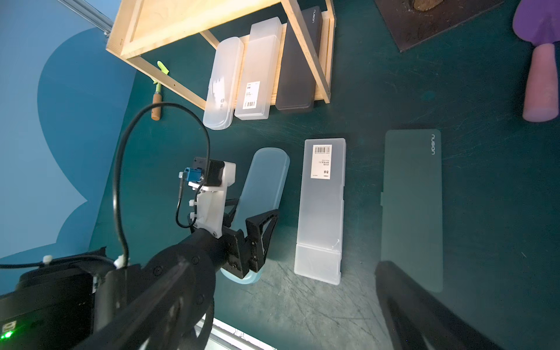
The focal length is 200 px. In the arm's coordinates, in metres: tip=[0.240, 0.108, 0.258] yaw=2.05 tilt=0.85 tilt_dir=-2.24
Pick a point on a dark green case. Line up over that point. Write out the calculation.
Dark green case: at (411, 194)
Going straight down, the gripper lands at: (346, 244)
Error right in the picture ≈ 0.094 m
Error up in the picture ≈ 0.065 m
Picture right, in the arm's axes = (cos(yaw), sin(yaw)) = (cos(2.05), sin(2.05)) = (-0.461, 0.887)
Picture up, in the arm's axes = (-sin(yaw), cos(yaw)) = (-0.887, -0.461)
Move = error right * picture right + error up * picture up = 0.094 * (-0.461, 0.887) + 0.065 * (-0.887, -0.461) = (-0.101, 0.053) m
Target = tip + move = (0.240, 0.108) + (-0.101, 0.053) = (0.139, 0.161) m
Length of the move = sqrt((-0.101)^2 + 0.053^2) = 0.114 m
Lined up before the move (within 0.02 m)? 0.114 >= 0.02, so no
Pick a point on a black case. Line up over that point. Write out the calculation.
Black case: at (296, 82)
Going straight down, the gripper lands at: (346, 244)
Error right in the picture ≈ -0.061 m
Error up in the picture ≈ 0.267 m
Picture right, in the arm's axes = (cos(yaw), sin(yaw)) = (cos(2.05), sin(2.05)) = (-0.461, 0.887)
Picture up, in the arm's axes = (-sin(yaw), cos(yaw)) = (-0.887, -0.461)
Move = error right * picture right + error up * picture up = -0.061 * (-0.461, 0.887) + 0.267 * (-0.887, -0.461) = (-0.209, -0.177) m
Target = tip + move = (0.240, 0.108) + (-0.209, -0.177) = (0.031, -0.069) m
Length of the move = sqrt((-0.209)^2 + (-0.177)^2) = 0.274 m
Lined up before the move (within 0.02 m)? 0.274 >= 0.02, so no
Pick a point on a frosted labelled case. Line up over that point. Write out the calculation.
Frosted labelled case: at (321, 201)
Going straight down, the gripper lands at: (346, 244)
Error right in the picture ≈ -0.031 m
Error up in the picture ≈ 0.062 m
Picture right, in the arm's axes = (cos(yaw), sin(yaw)) = (cos(2.05), sin(2.05)) = (-0.461, 0.887)
Picture up, in the arm's axes = (-sin(yaw), cos(yaw)) = (-0.887, -0.461)
Move = error right * picture right + error up * picture up = -0.031 * (-0.461, 0.887) + 0.062 * (-0.887, -0.461) = (-0.041, -0.056) m
Target = tip + move = (0.240, 0.108) + (-0.041, -0.056) = (0.199, 0.052) m
Length of the move = sqrt((-0.041)^2 + (-0.056)^2) = 0.069 m
Lined up before the move (within 0.02 m)? 0.069 >= 0.02, so no
